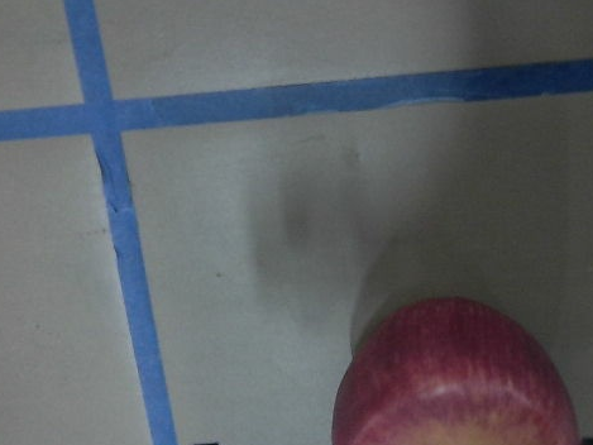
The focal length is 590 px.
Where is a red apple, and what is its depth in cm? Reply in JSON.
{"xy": [455, 431], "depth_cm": 15.7}
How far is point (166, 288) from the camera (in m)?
0.212
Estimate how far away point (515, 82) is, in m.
0.186
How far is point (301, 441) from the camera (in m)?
0.228
